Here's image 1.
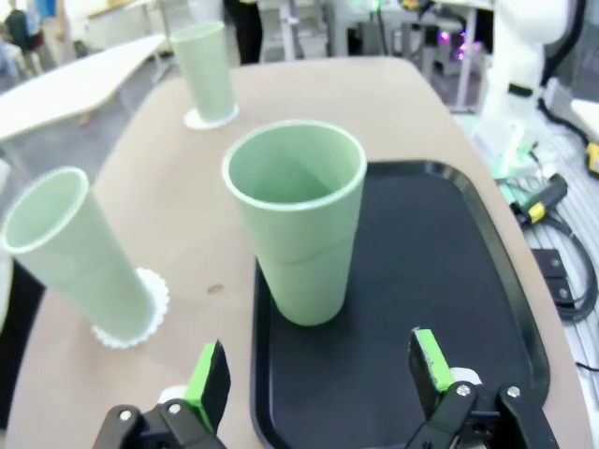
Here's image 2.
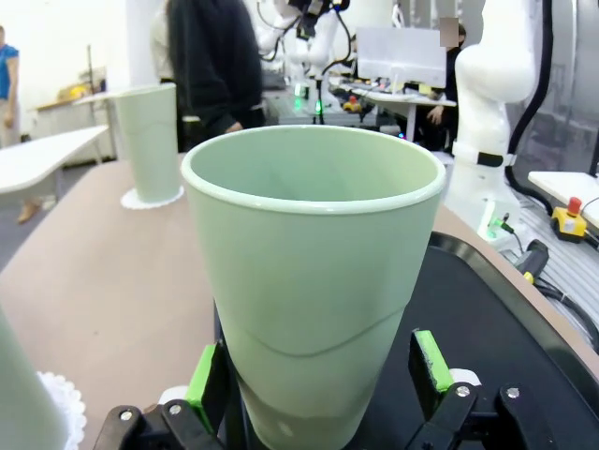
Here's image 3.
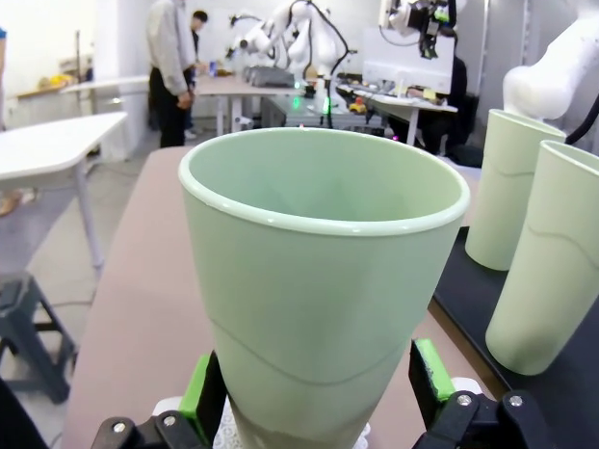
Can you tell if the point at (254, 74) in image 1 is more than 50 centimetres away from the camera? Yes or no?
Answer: Yes.
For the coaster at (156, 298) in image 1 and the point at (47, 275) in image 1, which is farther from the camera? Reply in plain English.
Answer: The coaster at (156, 298) in image 1.
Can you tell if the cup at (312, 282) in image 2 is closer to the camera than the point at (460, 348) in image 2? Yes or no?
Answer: Yes.
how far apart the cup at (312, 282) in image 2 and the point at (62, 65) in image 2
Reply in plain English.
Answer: They're about 504.8 centimetres apart.
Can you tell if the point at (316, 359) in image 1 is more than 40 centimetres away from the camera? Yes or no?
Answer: No.
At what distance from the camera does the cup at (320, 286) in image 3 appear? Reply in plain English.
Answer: It's about 7.2 centimetres away.
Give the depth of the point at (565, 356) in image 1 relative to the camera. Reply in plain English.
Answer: The camera is 24.1 centimetres from the point at (565, 356) in image 1.
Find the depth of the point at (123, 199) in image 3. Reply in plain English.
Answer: Depth: 250.3 centimetres.
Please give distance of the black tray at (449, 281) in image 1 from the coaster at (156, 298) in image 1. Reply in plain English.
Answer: That's roughly 30.2 centimetres.
